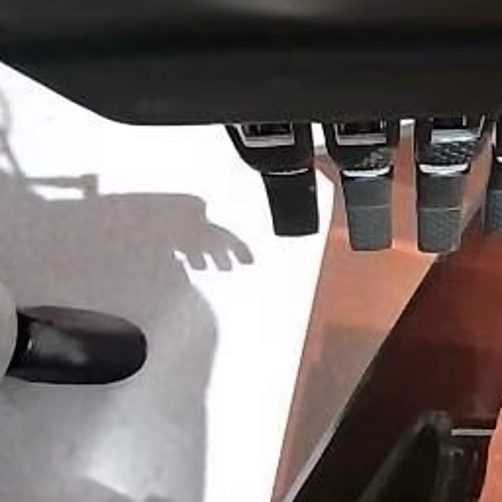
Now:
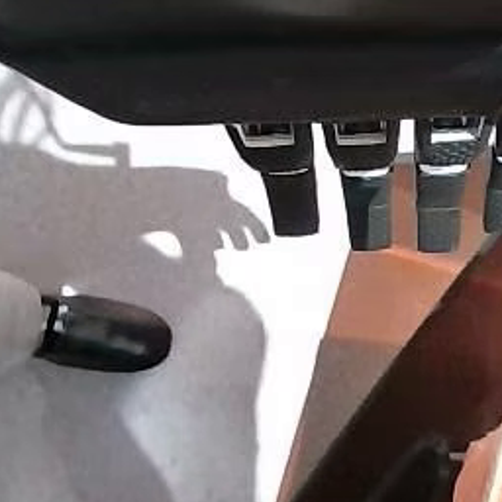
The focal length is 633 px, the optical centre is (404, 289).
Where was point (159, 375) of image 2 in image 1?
[137, 385]
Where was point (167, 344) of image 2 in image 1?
[143, 352]
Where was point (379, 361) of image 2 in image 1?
[364, 354]
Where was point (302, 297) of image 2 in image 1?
[280, 293]
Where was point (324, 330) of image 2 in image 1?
[305, 325]
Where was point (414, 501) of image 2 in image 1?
[415, 485]
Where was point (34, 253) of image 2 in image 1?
out of view
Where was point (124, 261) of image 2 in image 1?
[90, 268]
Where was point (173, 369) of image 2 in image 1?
[151, 378]
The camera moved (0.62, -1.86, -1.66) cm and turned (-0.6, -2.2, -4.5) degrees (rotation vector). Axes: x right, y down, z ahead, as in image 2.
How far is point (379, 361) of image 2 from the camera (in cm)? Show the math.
In image 1: (364, 354)
Lens distortion: small
Without the rotation = (364, 354) rotated by (0.6, 2.2, 4.5) degrees = (384, 345)
Shift in y = 345 − 361 = -16 px
Pixels from centre = 345 − 289 = 56 px
Depth = (focal length × move down − pixels from centre × move ahead) / shift = (633 × (-1.86) − 56 × (-1.66)) / (-16) = (-1177.38 − (-92.96)) / (-16) = -1084.42 / (-16) = 67.8 cm
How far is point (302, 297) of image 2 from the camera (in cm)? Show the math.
In image 1: (280, 293)
Lens distortion: small
Without the rotation = (280, 293) rotated by (0.6, 2.2, 4.5) degrees = (305, 278)
Shift in y = 278 − 297 = -19 px
Pixels from centre = 278 − 289 = -11 px
Depth = (focal length × move down − pixels from centre × move ahead) / shift = (633 × (-1.86) − (-11) × (-1.66)) / (-19) = (-1177.38 − 18.26) / (-19) = -1195.64 / (-19) = 62.9 cm
